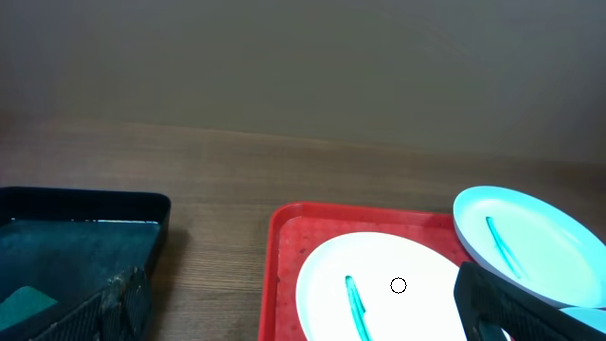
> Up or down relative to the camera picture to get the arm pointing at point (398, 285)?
down
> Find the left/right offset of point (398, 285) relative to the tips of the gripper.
97 millimeters right
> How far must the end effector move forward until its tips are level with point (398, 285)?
160 millimeters
